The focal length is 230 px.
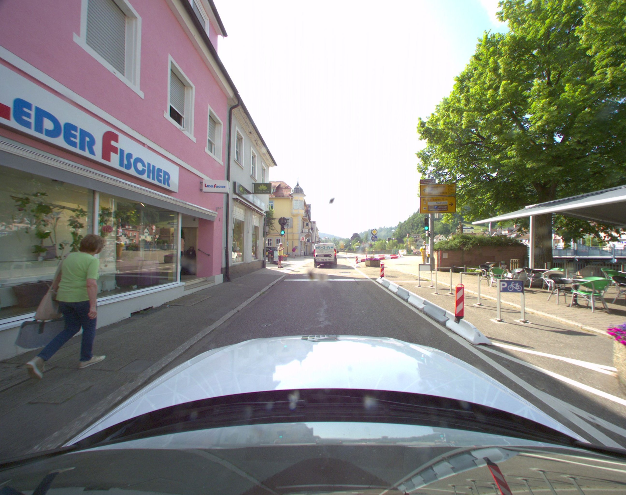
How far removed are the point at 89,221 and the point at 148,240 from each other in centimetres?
279

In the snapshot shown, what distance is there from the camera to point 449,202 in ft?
49.7

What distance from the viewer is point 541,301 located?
6692 millimetres

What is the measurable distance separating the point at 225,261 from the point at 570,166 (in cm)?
1343

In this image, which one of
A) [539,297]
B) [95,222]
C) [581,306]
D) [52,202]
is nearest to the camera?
[52,202]

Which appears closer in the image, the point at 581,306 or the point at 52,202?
the point at 52,202

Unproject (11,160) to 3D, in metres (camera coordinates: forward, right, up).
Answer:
(3.02, -3.93, 1.09)

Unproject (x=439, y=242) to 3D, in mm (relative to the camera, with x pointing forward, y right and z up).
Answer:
(15867, 8289, 243)

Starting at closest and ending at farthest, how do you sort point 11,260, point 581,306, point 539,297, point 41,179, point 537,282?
point 41,179 < point 11,260 < point 581,306 < point 539,297 < point 537,282

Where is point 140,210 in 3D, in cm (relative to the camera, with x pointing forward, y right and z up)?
(676, -509, 101)

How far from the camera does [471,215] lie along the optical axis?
55.7 ft

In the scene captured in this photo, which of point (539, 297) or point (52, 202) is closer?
point (52, 202)

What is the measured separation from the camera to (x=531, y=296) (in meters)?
7.41

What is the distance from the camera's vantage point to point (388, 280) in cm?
1038

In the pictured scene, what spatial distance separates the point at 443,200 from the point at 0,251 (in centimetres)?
1777

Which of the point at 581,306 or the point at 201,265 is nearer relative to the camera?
the point at 581,306

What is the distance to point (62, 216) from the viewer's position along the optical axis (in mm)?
4094

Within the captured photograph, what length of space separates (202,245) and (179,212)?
2340mm

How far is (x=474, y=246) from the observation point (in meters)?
14.7

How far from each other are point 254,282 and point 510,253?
1557 cm

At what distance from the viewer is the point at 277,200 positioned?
42.3 meters

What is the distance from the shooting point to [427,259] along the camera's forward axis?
1608 centimetres

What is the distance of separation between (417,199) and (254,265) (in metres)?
11.3
